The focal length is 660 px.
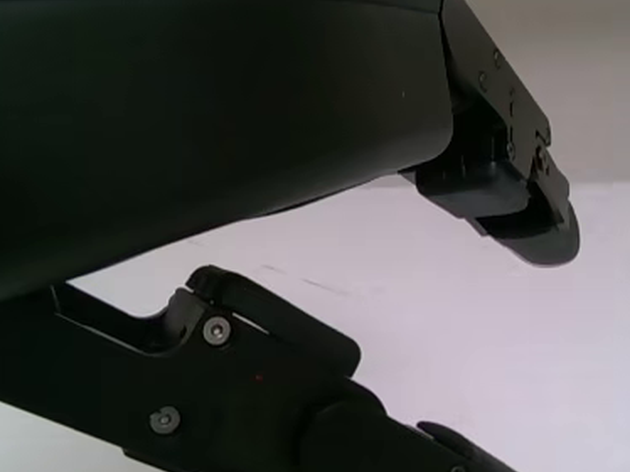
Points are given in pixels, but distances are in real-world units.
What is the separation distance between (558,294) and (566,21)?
15.0 cm

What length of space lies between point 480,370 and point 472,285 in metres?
0.050

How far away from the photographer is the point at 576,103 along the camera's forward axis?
1.193ft

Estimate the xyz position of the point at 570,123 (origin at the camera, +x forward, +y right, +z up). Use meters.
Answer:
(0.369, 0.146, 0.064)

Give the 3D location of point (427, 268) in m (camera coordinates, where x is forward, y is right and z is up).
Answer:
(0.327, 0.056, -0.017)

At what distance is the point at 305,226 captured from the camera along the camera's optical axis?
0.373 meters

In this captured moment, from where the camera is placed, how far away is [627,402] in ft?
0.818

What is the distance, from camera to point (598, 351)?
0.887 ft

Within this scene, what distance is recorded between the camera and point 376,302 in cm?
31.7

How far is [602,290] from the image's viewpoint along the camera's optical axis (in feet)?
0.963

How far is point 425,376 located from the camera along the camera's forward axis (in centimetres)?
27.9

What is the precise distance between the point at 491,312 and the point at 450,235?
57mm

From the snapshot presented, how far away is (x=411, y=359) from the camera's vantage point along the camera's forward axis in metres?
0.287

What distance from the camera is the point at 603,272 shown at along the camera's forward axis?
301 mm

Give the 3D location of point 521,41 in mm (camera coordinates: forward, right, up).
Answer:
(359, 113, 106)
